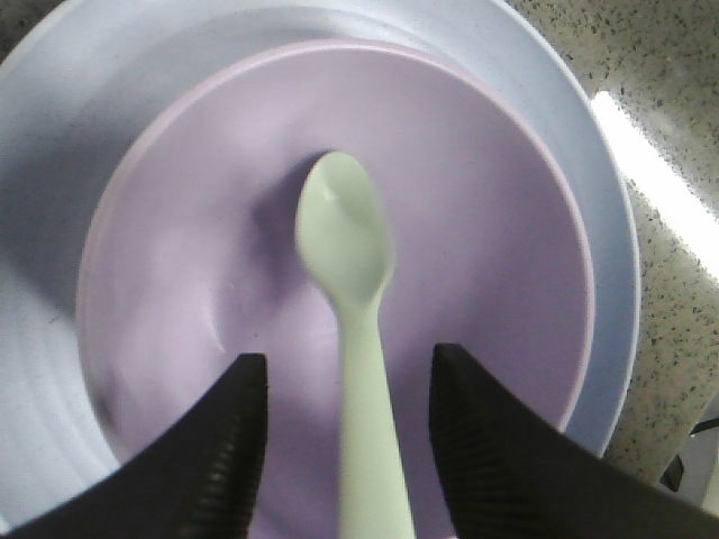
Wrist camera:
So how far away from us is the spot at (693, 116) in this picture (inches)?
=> 9 in.
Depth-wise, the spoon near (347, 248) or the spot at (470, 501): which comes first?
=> The spot at (470, 501).
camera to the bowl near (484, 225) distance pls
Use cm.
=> 17 cm.
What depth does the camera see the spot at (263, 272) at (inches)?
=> 7 in.
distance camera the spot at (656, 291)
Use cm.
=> 23 cm.
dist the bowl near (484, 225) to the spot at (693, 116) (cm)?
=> 13 cm.
